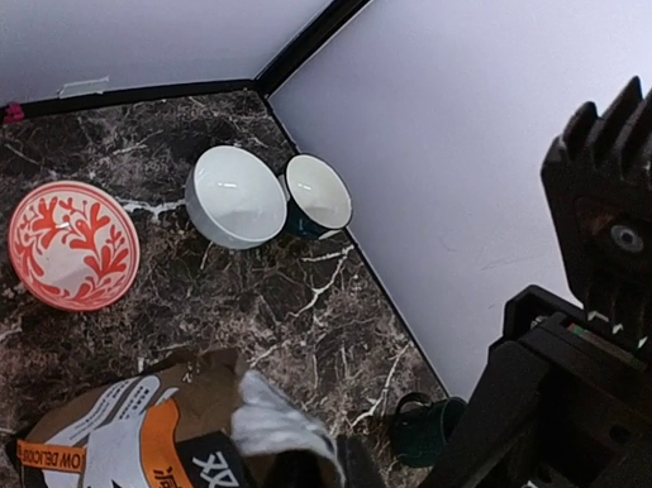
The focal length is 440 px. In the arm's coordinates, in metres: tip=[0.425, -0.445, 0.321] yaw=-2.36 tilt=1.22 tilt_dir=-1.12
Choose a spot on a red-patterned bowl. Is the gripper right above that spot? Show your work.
Red-patterned bowl: at (75, 254)
Going straight down, the gripper lands at: (69, 471)
Offset right in the image ≈ -0.042 m
Offset up in the image ≈ 0.182 m
Image right, in the arm's axes = (cos(yaw), sin(yaw)) = (cos(-2.36), sin(-2.36)) = (-0.710, -0.704)
Image up, in the arm's axes = (-sin(yaw), cos(yaw)) = (0.704, -0.710)
Move = offset right × image right + offset up × image up = -0.042 × (-0.710, -0.704) + 0.182 × (0.704, -0.710) = (0.158, -0.100) m
Target = tip + move = (0.425, -0.445) + (0.158, -0.100) = (0.583, -0.545) m
Length of the move = √(0.158² + (-0.100)²) = 0.187 m
Lined up (within 0.02 m)? 0.187 ≥ 0.02, so no
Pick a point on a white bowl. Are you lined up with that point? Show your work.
White bowl: at (236, 196)
Going straight down, the gripper lands at: (69, 471)
Offset right in the image ≈ 0.103 m
Offset up in the image ≈ 0.318 m
Image right, in the arm's axes = (cos(yaw), sin(yaw)) = (cos(-2.36), sin(-2.36)) = (-0.710, -0.704)
Image up, in the arm's axes = (-sin(yaw), cos(yaw)) = (0.704, -0.710)
Move = offset right × image right + offset up × image up = 0.103 × (-0.710, -0.704) + 0.318 × (0.704, -0.710) = (0.151, -0.298) m
Target = tip + move = (0.425, -0.445) + (0.151, -0.298) = (0.576, -0.743) m
Length of the move = √(0.151² + (-0.298)²) = 0.334 m
Lined up (within 0.02 m)? 0.334 ≥ 0.02, so no
